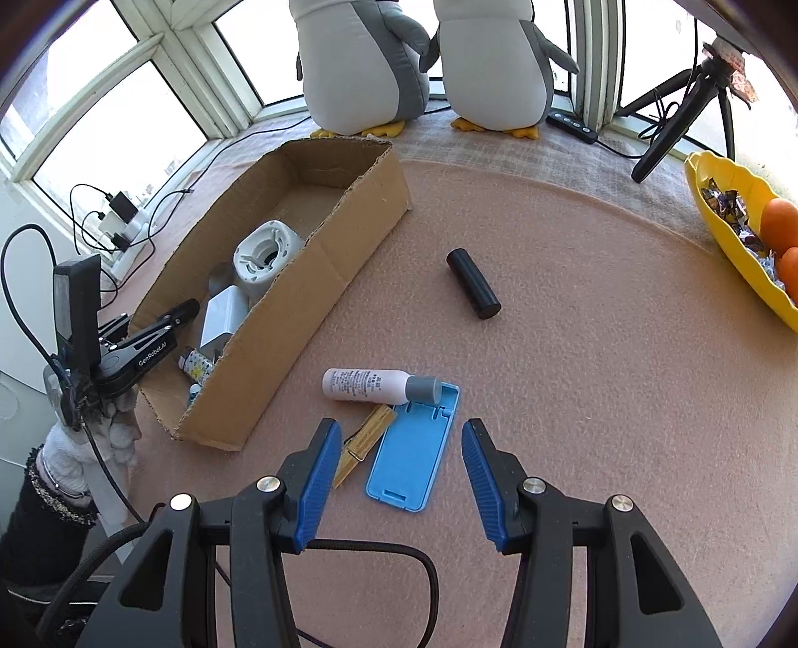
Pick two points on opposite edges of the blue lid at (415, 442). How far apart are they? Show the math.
Actual size ~ 3.5 cm
Edges: (385, 433), (442, 451)
Apparent size = sqrt((442 - 385)**2 + (451 - 433)**2) = 60 px
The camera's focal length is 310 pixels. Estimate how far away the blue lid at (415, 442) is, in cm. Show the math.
Distance from the camera = focal length * actual size / apparent size = 310 * 3.5 / 60 = 18.1 cm
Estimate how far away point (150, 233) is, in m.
0.420
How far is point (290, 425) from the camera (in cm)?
19.9
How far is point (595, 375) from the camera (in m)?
0.161
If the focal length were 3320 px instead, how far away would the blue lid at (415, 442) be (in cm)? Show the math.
Distance from the camera = focal length * actual size / apparent size = 3320 * 3.5 / 60 = 193.7 cm
